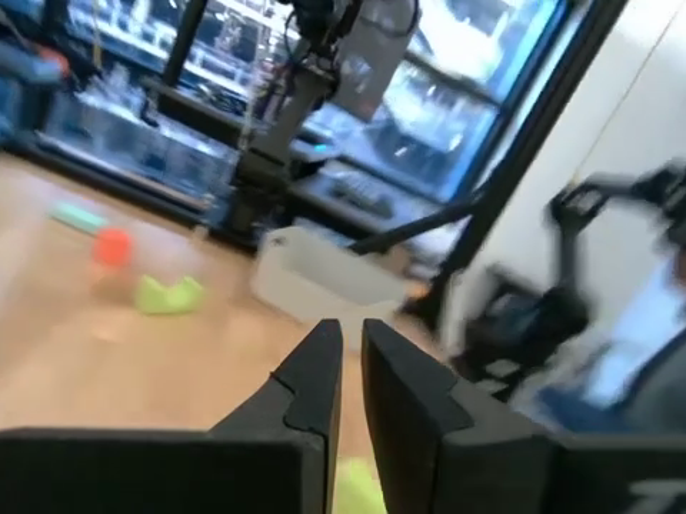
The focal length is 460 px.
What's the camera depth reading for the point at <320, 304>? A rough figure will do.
~58 cm
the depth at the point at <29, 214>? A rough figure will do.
~52 cm
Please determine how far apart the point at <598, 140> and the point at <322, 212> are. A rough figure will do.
~274 cm
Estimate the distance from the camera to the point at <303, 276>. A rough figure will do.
~71 cm
